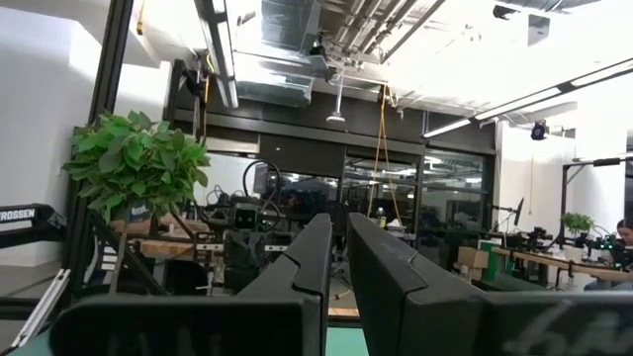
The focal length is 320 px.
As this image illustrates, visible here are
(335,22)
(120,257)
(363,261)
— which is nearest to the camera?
(363,261)

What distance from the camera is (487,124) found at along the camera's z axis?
545.0 cm

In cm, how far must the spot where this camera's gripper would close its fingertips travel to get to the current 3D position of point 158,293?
75.2

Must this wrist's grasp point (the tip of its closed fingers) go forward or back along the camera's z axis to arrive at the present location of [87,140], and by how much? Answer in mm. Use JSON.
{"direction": "forward", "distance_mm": 368}

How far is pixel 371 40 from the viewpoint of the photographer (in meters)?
3.629

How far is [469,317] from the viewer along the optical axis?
40mm

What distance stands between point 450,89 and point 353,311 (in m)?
4.403

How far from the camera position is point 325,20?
134.50 inches

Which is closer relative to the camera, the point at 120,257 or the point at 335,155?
the point at 120,257

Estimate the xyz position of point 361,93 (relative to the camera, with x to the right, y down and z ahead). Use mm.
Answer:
(742, -1329, 5077)

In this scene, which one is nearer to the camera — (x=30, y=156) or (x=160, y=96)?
(x=30, y=156)

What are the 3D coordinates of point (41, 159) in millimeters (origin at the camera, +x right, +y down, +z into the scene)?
(-2344, -154, 2727)

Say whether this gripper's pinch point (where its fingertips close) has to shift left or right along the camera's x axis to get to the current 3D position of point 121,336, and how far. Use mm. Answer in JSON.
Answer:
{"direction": "left", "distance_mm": 32}

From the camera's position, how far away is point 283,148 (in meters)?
4.837

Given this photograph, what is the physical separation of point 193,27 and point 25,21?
55.20 inches

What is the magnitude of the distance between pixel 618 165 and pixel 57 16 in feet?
19.184

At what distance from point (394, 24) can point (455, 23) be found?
2.055 ft

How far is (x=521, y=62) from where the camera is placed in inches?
142.56

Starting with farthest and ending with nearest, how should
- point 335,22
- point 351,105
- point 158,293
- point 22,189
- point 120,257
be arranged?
point 351,105
point 335,22
point 22,189
point 158,293
point 120,257

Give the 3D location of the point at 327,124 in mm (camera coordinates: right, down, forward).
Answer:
(207, -830, 4998)

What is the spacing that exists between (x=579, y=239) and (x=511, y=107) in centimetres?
192.5

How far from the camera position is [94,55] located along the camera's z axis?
9.925 ft

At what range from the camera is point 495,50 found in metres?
3.542

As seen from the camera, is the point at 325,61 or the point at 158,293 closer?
the point at 158,293

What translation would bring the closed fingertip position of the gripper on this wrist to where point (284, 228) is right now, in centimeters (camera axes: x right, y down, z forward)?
(-7.1, 8.4, 53.4)

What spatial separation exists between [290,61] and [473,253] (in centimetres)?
389.0

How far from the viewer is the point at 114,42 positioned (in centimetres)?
70.5
